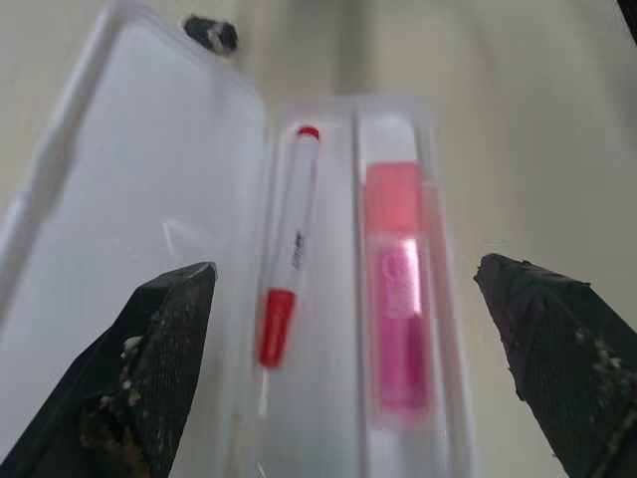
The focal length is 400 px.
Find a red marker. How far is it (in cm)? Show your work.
Location: (300, 191)
Edges: (277, 245), (305, 249)
Span in pixels = √((305 - 277)² + (249 - 245)²) = 28 px
Physical span ≈ 1.4 cm
Depth = focal length · physical span / span in pixels = 400 · 1.4 / 28 = 20.0 cm
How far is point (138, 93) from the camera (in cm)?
16.6
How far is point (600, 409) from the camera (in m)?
0.060
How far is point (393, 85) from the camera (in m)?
0.245
